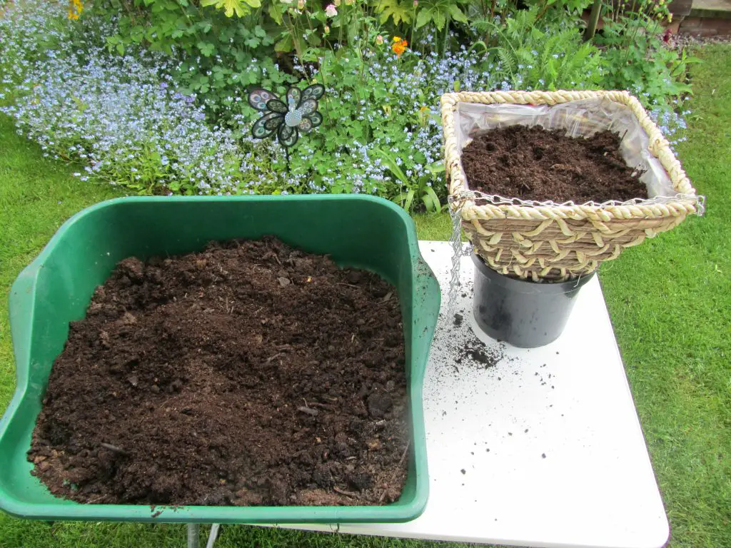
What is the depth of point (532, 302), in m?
1.28
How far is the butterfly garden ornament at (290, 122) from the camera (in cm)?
143.8
